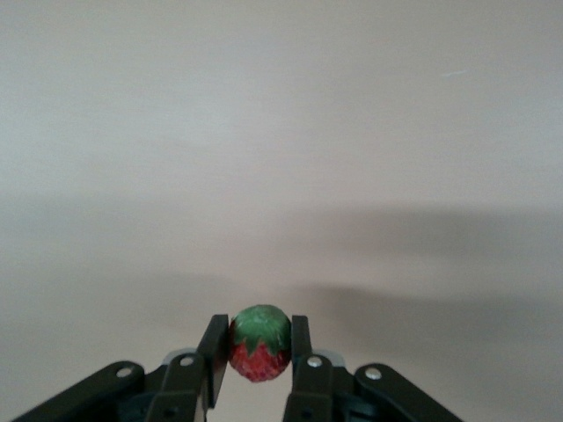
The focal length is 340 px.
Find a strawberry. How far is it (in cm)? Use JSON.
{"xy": [260, 329], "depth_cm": 14.3}
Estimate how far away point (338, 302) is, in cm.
24.3
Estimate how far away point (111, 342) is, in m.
0.28
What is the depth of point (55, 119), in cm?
25.9
